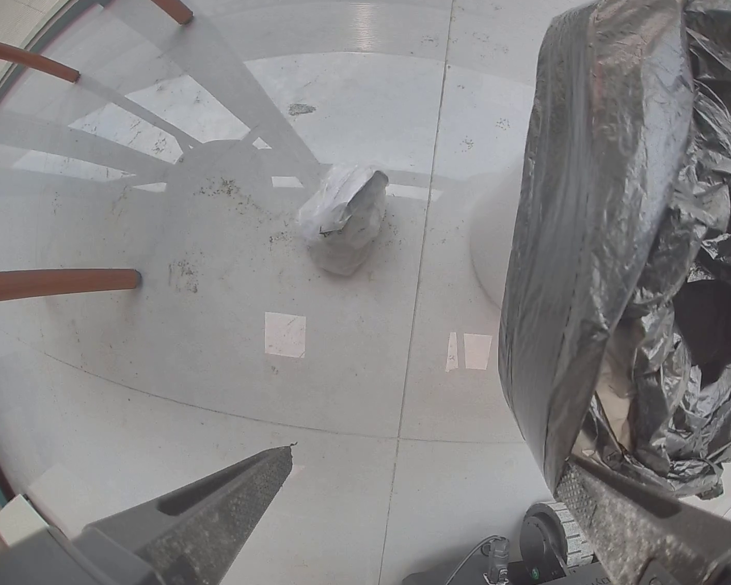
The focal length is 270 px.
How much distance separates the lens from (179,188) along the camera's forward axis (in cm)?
31.5

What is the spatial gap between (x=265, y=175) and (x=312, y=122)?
81mm

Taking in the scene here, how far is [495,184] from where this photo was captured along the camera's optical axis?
277 mm

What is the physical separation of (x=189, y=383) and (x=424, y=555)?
1.638 ft

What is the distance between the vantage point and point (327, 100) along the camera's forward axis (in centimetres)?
28.5

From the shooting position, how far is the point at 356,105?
0.283 m

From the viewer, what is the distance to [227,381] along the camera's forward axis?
0.337m

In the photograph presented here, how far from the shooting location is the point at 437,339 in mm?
304

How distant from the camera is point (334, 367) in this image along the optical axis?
1.049 feet

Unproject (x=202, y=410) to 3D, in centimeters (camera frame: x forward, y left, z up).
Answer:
(34.9, 24.6, -16.4)

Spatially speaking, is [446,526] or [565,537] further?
[446,526]

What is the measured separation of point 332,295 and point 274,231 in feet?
0.331

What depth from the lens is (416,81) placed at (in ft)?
0.891

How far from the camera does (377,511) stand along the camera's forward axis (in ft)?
1.118

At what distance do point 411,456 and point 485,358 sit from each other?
17.1 cm

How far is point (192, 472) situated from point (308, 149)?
0.526 m

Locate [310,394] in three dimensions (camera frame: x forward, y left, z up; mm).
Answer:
(327, 72, -127)

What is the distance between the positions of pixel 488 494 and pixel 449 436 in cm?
14.4

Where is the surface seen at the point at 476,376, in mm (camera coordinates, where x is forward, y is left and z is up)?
(303, -136, -104)
